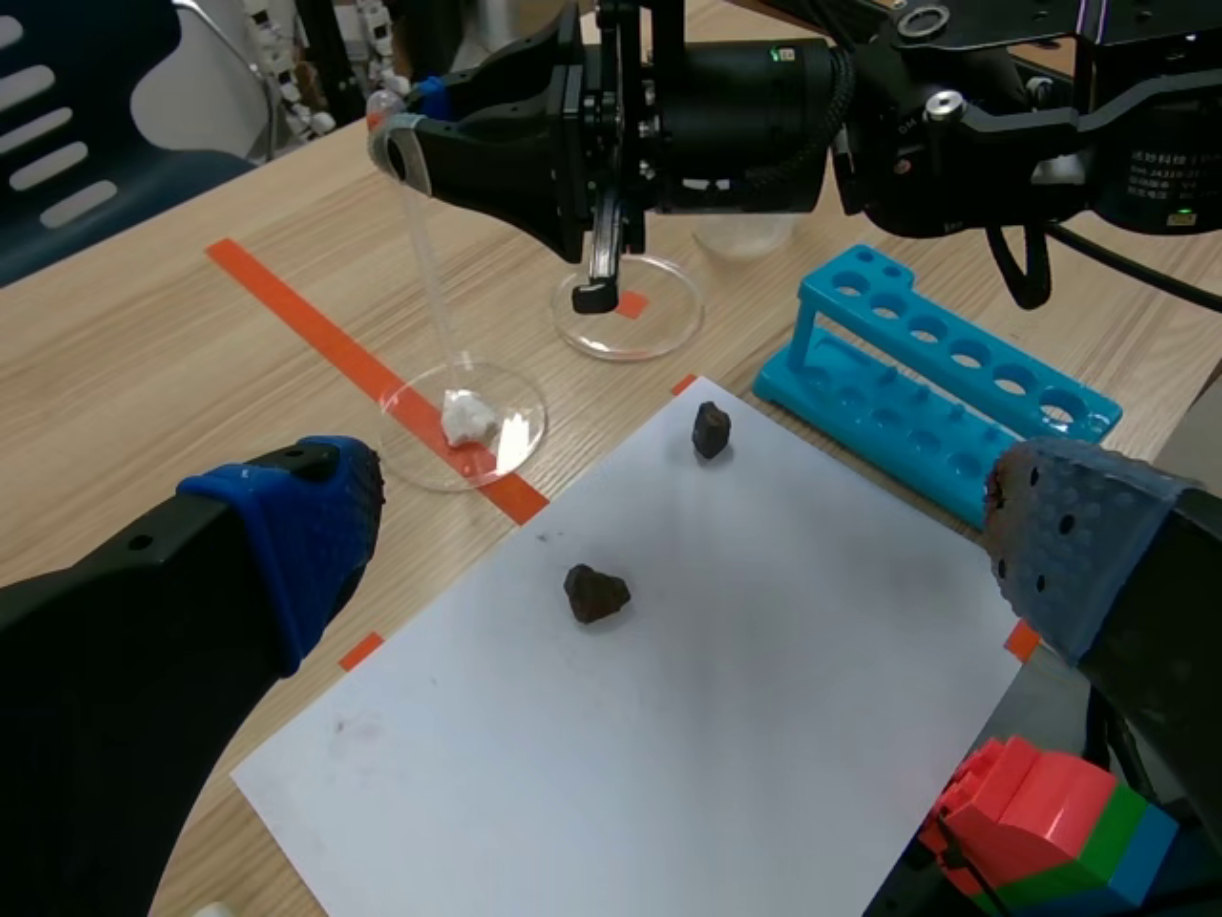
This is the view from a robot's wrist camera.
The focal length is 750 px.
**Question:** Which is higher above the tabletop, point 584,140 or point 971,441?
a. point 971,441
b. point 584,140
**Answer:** b.

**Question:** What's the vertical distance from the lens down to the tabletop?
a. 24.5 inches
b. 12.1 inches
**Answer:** b.

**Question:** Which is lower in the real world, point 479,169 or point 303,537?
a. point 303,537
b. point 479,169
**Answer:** b.

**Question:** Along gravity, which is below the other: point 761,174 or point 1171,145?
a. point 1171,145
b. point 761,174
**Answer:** b.

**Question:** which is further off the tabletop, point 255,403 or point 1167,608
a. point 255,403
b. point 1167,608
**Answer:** b.

